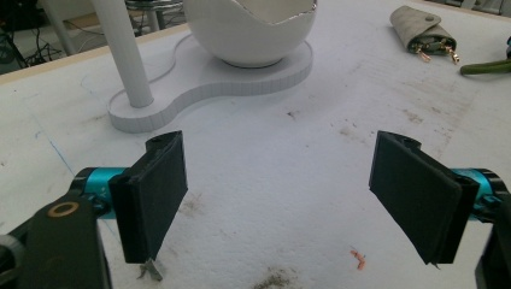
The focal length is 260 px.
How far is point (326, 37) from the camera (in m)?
0.39
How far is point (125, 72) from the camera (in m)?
0.21
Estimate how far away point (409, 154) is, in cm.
8.3
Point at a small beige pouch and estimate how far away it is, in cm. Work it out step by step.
Location: (427, 39)
Edge pixels: (407, 48), (440, 26)
Apparent span = sqrt((440 - 407)^2 + (48 - 26)^2) = 40 px
Physical span: about 5.0 cm
Depth = focal length * physical span / apparent span = 260 * 5.0 / 40 = 32.5 cm
